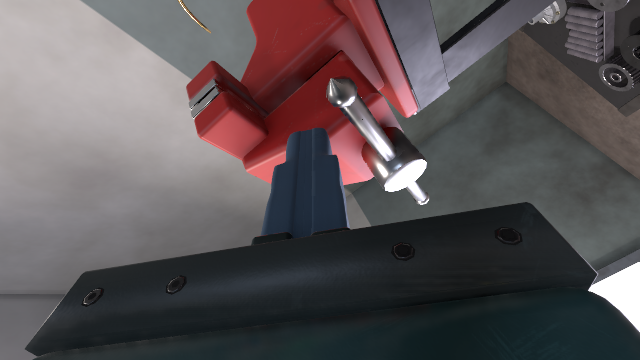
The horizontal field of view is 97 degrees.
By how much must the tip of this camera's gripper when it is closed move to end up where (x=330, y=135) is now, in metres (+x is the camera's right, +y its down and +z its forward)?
(0.011, -0.007, 0.010)

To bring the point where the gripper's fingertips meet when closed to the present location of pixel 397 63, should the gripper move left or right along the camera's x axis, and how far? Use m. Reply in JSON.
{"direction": "right", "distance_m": 0.060}

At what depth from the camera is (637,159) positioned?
1.31 metres

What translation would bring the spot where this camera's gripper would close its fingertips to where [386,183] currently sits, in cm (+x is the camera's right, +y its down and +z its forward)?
(4.3, 2.0, 1.3)

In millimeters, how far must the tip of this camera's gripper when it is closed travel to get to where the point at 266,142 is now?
42

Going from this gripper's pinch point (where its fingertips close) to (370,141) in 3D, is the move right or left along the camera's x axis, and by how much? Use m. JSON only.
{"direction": "right", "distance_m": 0.030}

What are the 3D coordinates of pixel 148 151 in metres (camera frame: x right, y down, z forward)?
(-0.702, -0.117, 1.171)

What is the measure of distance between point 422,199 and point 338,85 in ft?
0.49

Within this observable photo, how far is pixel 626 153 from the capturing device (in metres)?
1.34

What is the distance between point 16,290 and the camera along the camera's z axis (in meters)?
1.48

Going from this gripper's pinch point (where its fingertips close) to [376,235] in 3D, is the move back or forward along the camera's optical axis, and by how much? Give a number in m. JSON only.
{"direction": "back", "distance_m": 0.088}

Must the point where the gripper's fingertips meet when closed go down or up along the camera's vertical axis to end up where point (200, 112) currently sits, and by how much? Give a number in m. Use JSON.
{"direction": "up", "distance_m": 0.022}

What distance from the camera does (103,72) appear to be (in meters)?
0.89

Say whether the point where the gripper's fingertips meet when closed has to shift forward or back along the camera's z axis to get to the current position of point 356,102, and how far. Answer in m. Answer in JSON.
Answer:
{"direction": "back", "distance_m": 0.037}

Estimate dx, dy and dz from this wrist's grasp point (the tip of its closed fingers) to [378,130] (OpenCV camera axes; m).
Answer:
(0.033, -0.006, -0.016)

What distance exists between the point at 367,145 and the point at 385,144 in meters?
0.03

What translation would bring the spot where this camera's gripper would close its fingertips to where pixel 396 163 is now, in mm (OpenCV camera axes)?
(47, 9, 6)

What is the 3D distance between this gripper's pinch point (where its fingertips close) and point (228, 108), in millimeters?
50

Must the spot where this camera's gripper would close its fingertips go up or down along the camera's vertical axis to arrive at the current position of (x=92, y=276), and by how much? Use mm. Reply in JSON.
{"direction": "down", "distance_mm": 42}
